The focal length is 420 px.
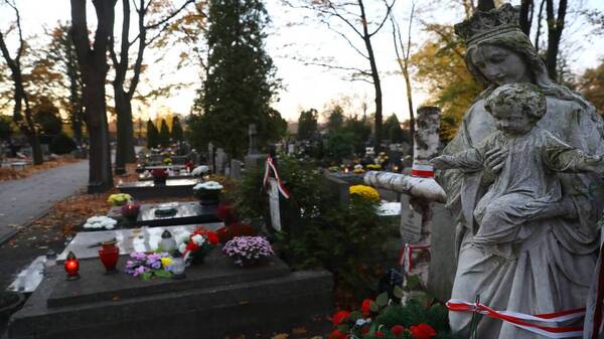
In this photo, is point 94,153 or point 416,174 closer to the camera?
point 416,174

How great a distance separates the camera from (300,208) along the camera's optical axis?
6508 millimetres

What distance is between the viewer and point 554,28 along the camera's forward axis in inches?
504

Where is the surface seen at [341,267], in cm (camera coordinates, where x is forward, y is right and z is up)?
(616, 58, -143)

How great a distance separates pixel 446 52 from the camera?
1409 centimetres

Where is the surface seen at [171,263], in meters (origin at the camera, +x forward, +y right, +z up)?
(5.38, -1.67, -1.20)

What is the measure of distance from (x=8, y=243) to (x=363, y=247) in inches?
303

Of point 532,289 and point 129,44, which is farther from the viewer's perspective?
point 129,44

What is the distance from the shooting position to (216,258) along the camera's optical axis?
605cm

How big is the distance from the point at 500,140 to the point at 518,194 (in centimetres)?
25

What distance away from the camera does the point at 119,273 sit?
5406 millimetres

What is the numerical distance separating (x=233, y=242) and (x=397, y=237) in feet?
11.0

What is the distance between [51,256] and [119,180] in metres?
13.4

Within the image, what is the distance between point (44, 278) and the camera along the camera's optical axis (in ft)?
17.9

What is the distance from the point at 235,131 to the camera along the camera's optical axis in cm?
2273

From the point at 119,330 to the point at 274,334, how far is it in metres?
1.80

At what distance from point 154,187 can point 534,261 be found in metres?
13.4

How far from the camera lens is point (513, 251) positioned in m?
1.76

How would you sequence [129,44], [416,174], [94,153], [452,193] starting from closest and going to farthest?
[452,193], [416,174], [94,153], [129,44]

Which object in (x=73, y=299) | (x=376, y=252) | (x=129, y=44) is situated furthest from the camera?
(x=129, y=44)

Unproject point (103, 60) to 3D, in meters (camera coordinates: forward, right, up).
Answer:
(14.23, -6.73, 3.68)

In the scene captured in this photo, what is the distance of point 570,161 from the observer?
1573 mm

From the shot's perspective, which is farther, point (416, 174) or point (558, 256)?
point (416, 174)
